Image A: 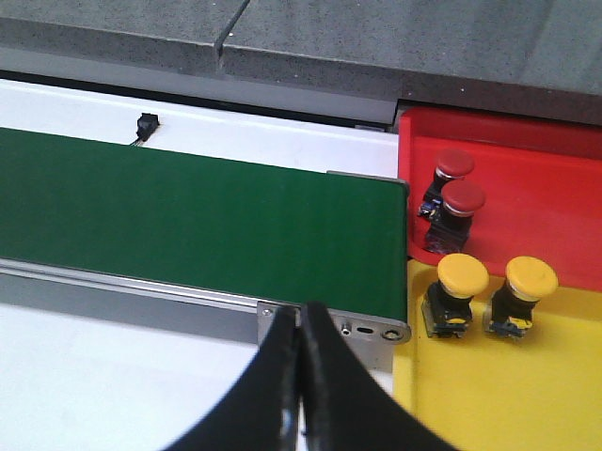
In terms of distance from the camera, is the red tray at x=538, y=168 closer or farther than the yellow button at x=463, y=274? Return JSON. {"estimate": "farther"}
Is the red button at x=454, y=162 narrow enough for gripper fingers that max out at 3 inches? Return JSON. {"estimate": true}
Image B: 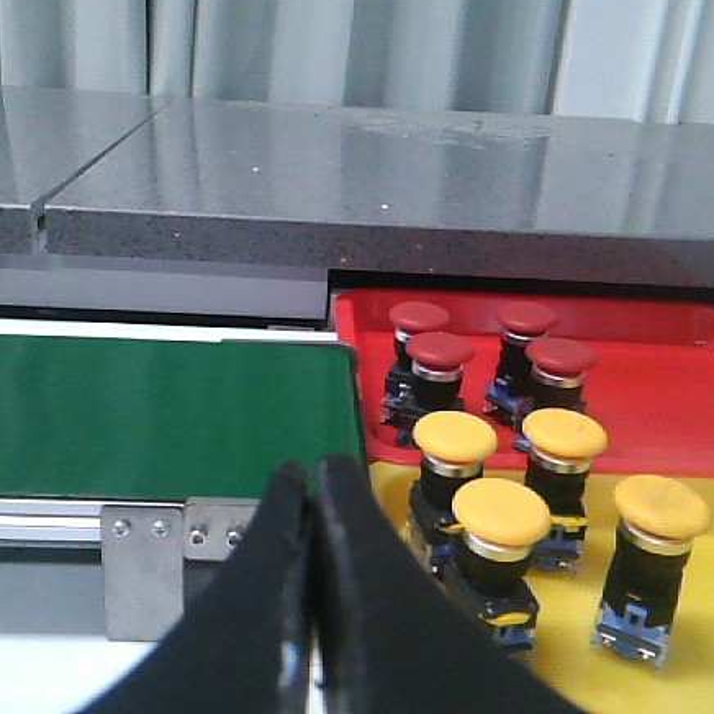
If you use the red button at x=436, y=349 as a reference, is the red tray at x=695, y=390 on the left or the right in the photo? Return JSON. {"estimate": "right"}
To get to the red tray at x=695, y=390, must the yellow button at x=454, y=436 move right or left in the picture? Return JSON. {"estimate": "right"}
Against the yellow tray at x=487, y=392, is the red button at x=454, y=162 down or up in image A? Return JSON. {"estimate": "up"}
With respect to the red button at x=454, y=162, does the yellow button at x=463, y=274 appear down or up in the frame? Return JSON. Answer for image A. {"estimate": "down"}
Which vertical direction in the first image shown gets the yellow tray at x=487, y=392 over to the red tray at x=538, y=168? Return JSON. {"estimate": "up"}
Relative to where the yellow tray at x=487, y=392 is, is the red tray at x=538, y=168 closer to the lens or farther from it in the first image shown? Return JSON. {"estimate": "farther"}
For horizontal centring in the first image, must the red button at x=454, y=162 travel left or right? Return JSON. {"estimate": "left"}
